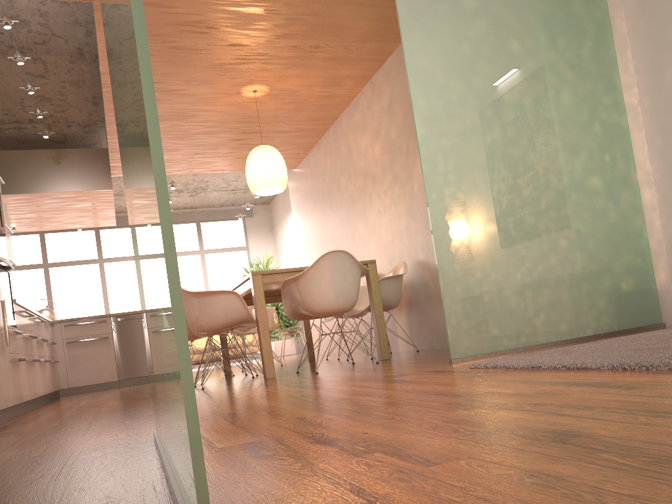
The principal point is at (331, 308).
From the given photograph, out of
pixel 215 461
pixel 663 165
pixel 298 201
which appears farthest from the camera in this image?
pixel 298 201

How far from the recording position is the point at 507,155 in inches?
135

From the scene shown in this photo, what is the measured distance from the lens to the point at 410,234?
554cm

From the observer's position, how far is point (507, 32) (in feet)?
11.6

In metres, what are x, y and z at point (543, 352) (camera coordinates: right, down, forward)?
(1.04, 0.22, 2.85)

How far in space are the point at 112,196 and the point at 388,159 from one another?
4.29 meters

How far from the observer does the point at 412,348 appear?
19.0 feet

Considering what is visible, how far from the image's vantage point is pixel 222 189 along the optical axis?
11.3 metres

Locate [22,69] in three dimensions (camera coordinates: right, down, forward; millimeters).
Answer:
(-3153, -2439, 5910)

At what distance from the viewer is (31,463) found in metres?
1.75

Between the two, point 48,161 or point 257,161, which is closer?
point 257,161

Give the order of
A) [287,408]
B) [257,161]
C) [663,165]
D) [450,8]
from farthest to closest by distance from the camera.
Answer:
[257,161] → [663,165] → [450,8] → [287,408]

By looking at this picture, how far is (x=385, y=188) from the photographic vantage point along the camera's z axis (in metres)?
5.91

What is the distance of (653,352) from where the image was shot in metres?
2.14

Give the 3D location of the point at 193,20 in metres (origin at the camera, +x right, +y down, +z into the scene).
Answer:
(-1.05, -2.20, 4.43)

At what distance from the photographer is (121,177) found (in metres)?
9.73

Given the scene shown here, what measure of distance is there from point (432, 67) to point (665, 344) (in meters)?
1.97

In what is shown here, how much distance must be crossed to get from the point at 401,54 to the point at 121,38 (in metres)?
4.78

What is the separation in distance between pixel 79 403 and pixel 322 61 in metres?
3.74

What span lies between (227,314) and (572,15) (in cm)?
309

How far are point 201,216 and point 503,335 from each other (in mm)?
10162

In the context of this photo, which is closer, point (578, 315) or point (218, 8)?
point (578, 315)

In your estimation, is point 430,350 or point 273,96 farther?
point 273,96
